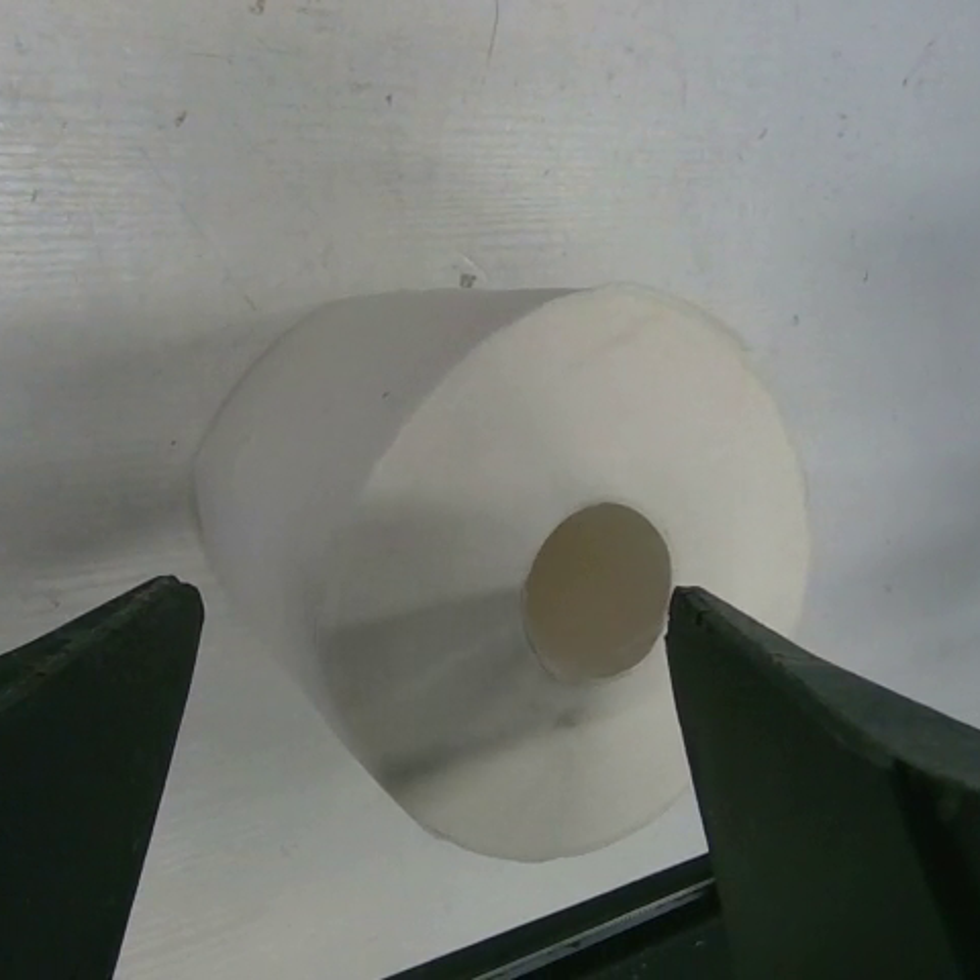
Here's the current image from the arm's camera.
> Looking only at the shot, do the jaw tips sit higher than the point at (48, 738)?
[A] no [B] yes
[B]
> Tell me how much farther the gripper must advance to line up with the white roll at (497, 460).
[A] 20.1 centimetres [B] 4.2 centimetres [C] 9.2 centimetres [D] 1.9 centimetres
[D]
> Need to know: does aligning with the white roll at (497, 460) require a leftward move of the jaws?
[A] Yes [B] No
[B]
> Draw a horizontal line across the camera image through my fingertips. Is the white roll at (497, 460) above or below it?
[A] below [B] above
[B]
